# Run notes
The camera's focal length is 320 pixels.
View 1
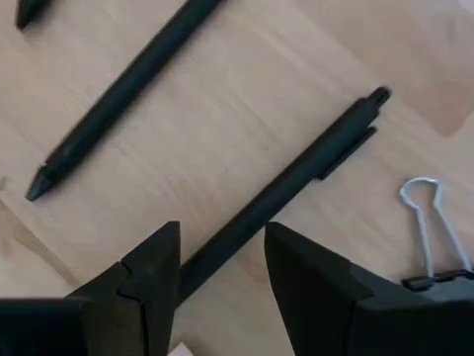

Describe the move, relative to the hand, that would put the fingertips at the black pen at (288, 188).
0.027 metres to the right, 0.010 metres up, 0.017 metres forward
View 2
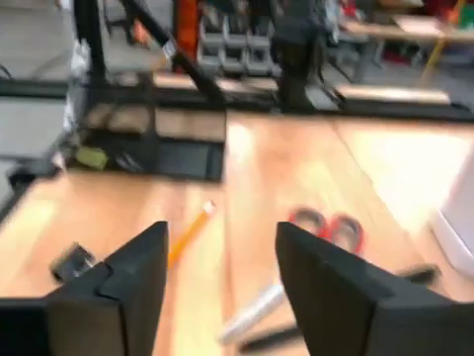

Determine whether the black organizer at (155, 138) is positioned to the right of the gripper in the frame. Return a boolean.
false
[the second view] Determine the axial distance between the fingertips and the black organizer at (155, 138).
0.360 metres
